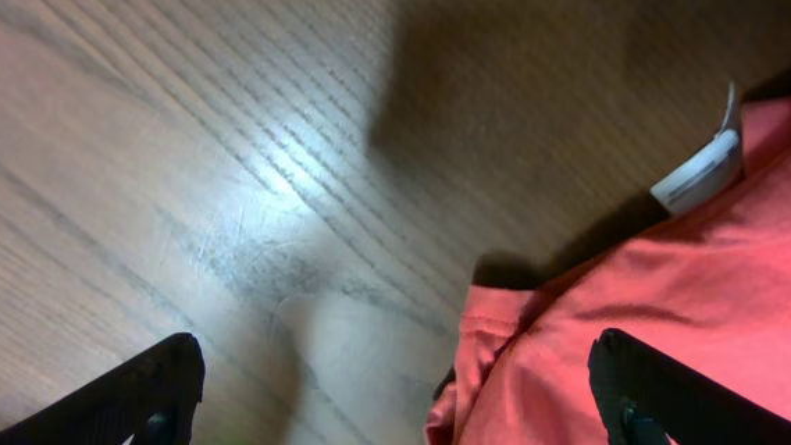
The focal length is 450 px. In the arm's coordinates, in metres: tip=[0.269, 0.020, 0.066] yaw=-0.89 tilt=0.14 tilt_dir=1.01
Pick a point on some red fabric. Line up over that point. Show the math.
Red fabric: at (716, 287)
Where the gripper would land: (404, 220)
Gap right in the picture ≈ 0.108 m
Gap up in the picture ≈ -0.016 m
Picture right, in the arm's axes = (cos(yaw), sin(yaw)) = (cos(-0.89), sin(-0.89)) = (0.629, -0.777)
Picture up, in the arm's axes = (-sin(yaw), cos(yaw)) = (0.777, 0.629)
Move = gap right × picture right + gap up × picture up = 0.108 × (0.629, -0.777) + (-0.016) × (0.777, 0.629) = (0.056, -0.094) m
Target = tip + move = (0.269, 0.020) + (0.056, -0.094) = (0.325, -0.074) m
Distance to move = √(0.056² + (-0.094)²) = 0.109 m
Lined up before moving (within 0.02 m)? 0.109 ≥ 0.02, so no
